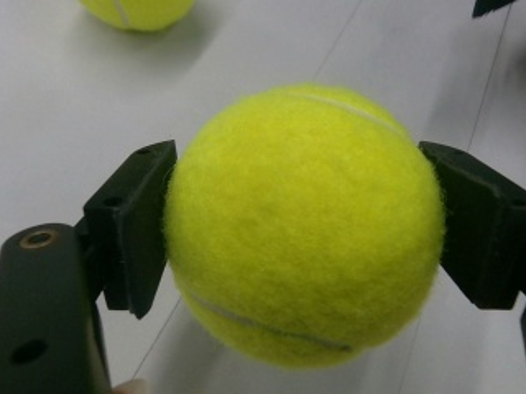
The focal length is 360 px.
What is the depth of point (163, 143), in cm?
10.6
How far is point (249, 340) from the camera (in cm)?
8.3
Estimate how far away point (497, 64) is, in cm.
22.7
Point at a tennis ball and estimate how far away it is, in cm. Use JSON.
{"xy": [304, 217], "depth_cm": 7.4}
